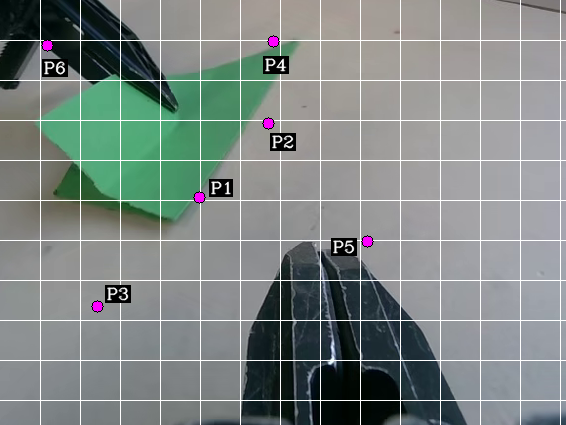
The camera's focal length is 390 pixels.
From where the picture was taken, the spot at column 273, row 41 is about 8.8 in away.
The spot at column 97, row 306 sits 5.3 in from the camera.
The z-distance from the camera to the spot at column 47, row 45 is 6.8 in.
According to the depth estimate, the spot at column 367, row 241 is 5.4 in from the camera.
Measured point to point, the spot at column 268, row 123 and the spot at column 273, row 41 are 2.7 in apart.
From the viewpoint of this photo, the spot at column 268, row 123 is 7.2 in away.
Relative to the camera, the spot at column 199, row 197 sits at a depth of 6.3 in.
